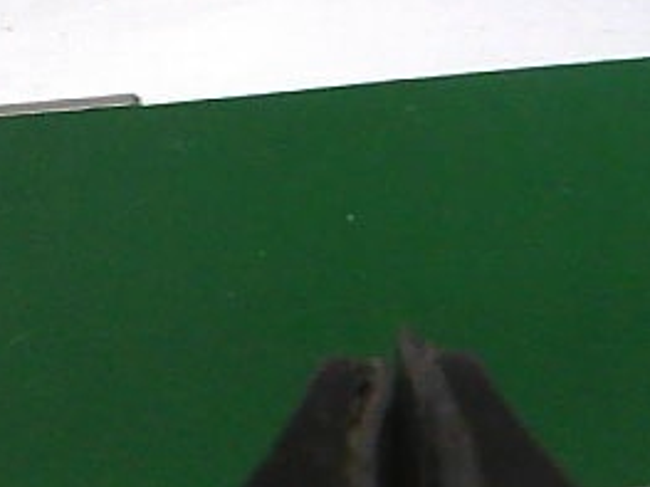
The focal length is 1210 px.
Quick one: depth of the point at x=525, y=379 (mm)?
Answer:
311 mm.
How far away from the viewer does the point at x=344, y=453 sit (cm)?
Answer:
9.2 cm.
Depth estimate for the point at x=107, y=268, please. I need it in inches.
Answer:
13.3 in.
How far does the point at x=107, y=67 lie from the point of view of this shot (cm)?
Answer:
49.0 cm.
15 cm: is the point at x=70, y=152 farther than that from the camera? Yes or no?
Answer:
Yes.
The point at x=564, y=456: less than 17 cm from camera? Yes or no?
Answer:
No.
